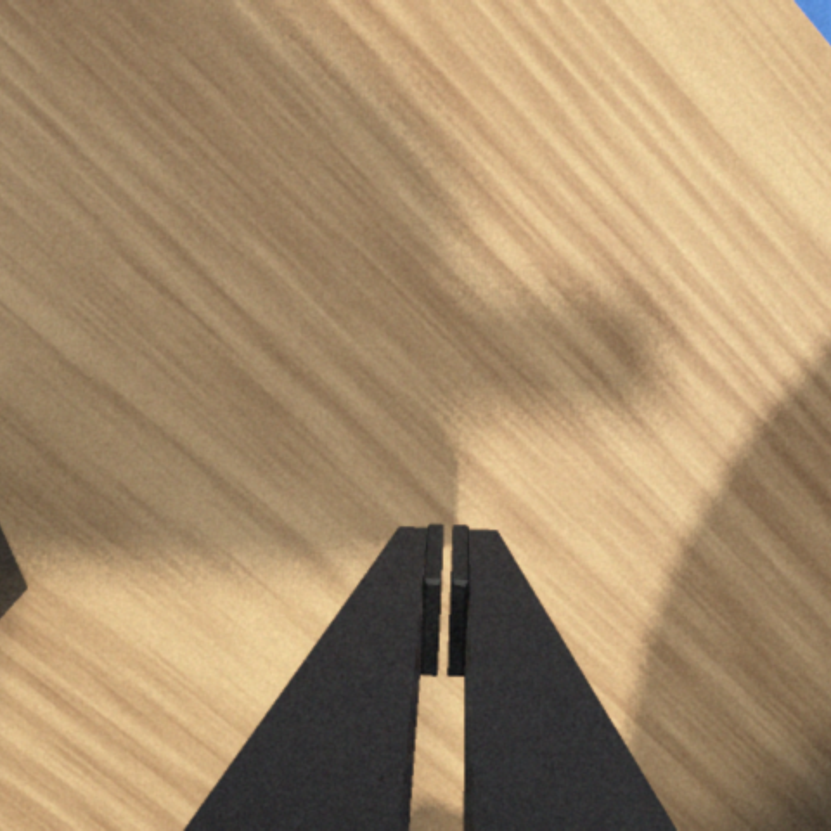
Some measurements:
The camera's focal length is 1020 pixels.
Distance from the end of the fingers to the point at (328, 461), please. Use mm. ~24 millimeters
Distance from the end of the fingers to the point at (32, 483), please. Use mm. ~61 millimeters
